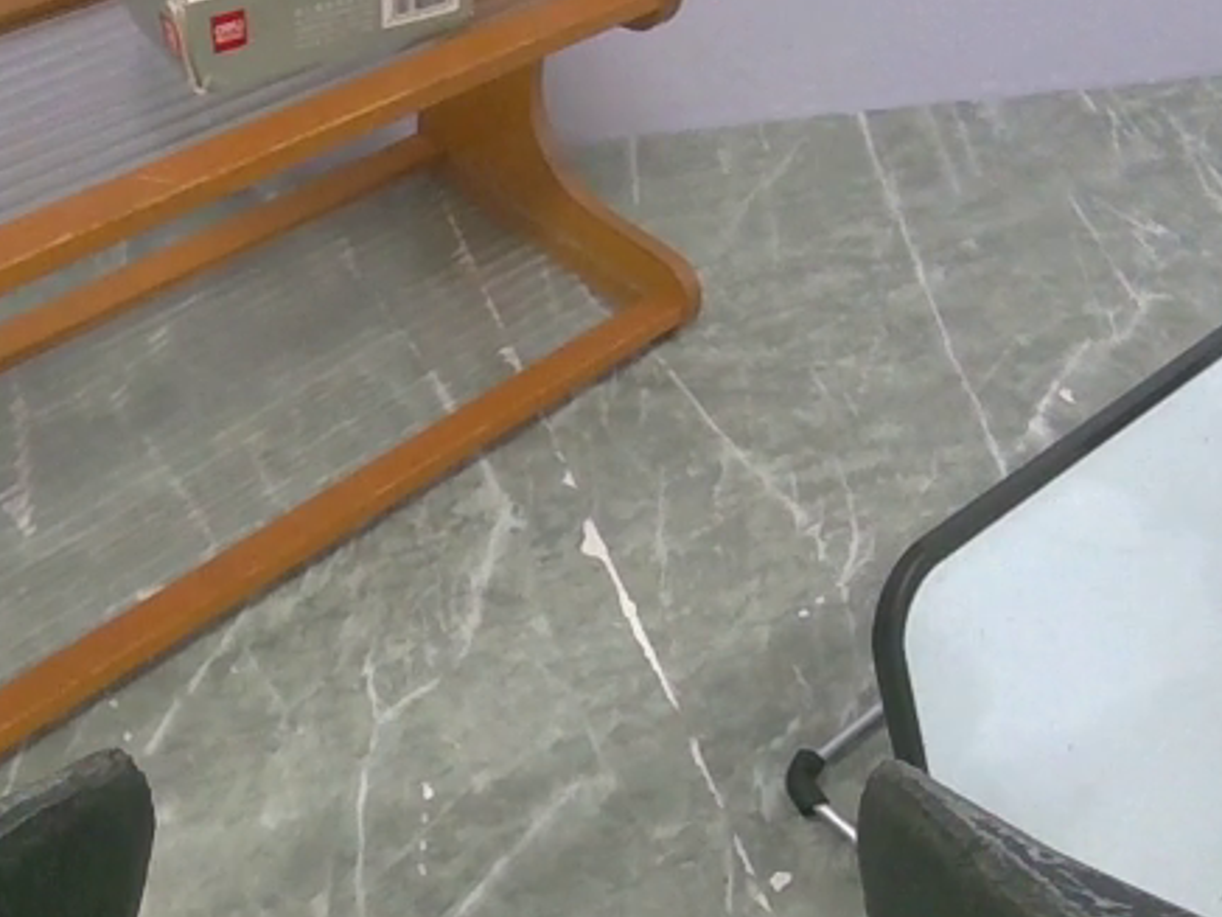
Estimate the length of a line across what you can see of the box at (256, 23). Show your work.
Physical size ≈ 11.3 cm
Opposite edges: (138, 23), (461, 23)
Apparent size = 461 − 138 = 323 px
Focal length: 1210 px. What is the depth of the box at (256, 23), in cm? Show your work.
Depth = focal length × physical size / apparent size = 1210 × 11.3 / 323 = 42.3 cm
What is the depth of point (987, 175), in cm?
70.3
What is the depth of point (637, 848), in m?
0.428
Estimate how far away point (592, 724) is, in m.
0.457
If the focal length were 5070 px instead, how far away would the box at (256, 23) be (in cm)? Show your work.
Depth = focal length × physical size / apparent size = 5070 × 11.3 / 323 = 177.4 cm
